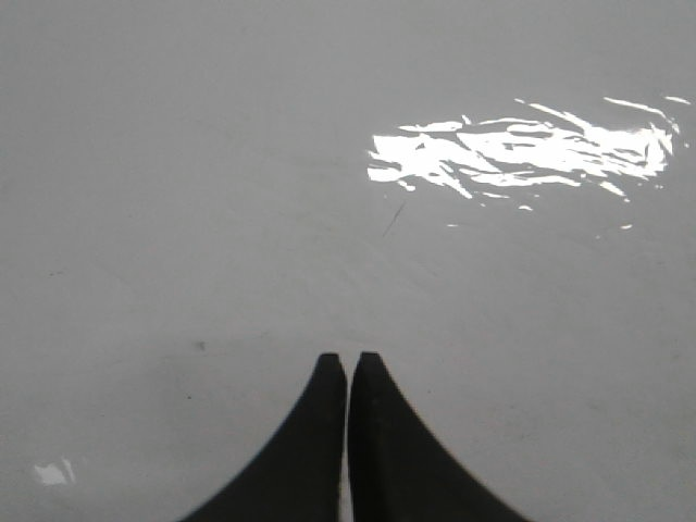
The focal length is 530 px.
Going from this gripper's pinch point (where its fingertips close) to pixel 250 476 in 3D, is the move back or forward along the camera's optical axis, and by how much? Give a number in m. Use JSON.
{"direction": "back", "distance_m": 0.046}

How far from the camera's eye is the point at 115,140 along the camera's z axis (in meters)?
0.223

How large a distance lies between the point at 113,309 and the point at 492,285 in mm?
139

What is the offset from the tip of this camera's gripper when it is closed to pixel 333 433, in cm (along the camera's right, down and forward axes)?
(-0.2, -0.4, -3.5)

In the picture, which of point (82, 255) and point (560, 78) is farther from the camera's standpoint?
point (560, 78)

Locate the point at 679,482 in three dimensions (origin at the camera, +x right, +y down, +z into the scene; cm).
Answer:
(10.7, 7.8, 17.4)

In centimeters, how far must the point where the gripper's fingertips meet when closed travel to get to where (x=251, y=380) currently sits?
8.2

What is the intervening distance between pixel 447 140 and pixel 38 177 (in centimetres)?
16.6

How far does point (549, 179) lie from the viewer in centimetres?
21.6

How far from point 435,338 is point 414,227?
0.044m

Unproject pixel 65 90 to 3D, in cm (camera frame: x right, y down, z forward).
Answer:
(-12.2, -6.4, 23.3)

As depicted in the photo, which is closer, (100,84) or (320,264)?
(320,264)

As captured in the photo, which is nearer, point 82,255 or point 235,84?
point 82,255

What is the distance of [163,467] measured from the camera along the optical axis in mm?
180

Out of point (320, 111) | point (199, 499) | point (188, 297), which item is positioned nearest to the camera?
point (199, 499)

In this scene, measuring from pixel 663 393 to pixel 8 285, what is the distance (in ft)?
0.776

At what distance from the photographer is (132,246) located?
0.674 feet

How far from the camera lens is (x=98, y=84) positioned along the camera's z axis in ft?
0.767

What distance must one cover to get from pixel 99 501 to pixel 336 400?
0.133m

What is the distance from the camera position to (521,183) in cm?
21.5

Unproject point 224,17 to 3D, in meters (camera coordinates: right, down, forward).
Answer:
(-0.057, -0.102, 0.249)

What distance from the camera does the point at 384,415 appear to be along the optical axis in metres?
0.087

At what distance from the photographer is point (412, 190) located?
215 millimetres

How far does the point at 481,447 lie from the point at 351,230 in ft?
0.294

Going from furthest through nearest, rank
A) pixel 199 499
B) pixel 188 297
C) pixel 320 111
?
pixel 320 111 → pixel 188 297 → pixel 199 499

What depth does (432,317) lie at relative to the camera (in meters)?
0.196

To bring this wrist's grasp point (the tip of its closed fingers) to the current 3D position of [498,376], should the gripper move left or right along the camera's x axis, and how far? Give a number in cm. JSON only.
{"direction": "right", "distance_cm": 5.3}
